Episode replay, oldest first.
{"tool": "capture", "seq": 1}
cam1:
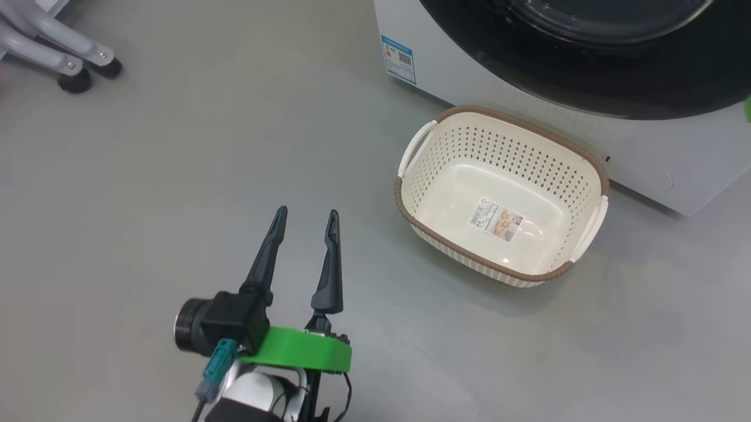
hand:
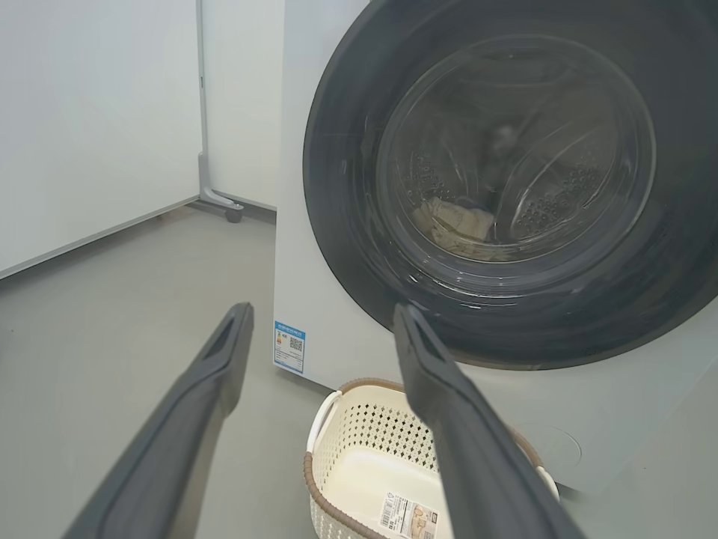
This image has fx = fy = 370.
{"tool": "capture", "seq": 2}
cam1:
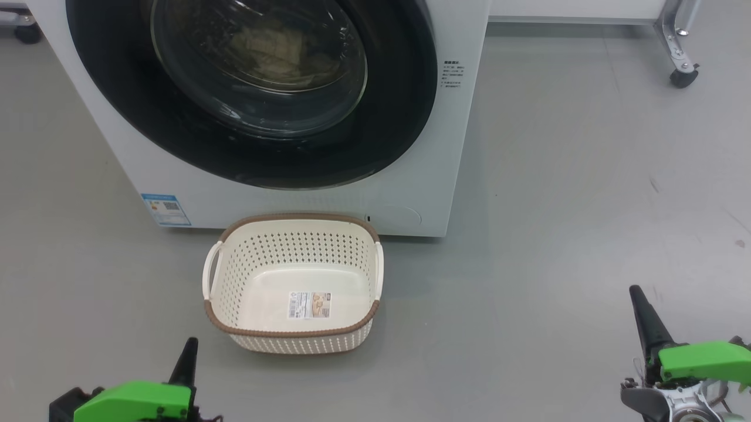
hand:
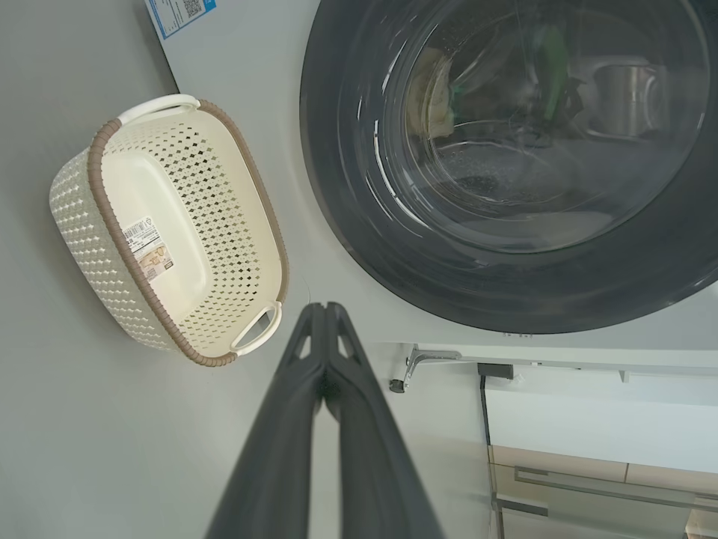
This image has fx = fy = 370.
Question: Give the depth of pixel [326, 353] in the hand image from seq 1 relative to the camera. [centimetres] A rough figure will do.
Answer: 67

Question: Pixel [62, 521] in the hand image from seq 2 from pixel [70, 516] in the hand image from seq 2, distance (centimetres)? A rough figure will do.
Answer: 1

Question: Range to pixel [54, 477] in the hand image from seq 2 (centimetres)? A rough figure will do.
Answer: 37

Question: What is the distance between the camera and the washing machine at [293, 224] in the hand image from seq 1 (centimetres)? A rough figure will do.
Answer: 57

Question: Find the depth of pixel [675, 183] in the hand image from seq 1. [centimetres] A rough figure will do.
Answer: 37

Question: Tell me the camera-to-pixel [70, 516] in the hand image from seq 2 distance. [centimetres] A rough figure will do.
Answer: 38

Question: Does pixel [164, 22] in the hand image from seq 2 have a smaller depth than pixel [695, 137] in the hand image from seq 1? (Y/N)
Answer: N.

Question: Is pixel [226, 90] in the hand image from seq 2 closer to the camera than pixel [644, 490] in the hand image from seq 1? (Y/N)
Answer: Y.

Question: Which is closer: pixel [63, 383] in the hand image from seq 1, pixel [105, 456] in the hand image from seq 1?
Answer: pixel [105, 456] in the hand image from seq 1

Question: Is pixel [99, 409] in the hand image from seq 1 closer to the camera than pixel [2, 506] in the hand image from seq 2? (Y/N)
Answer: N.

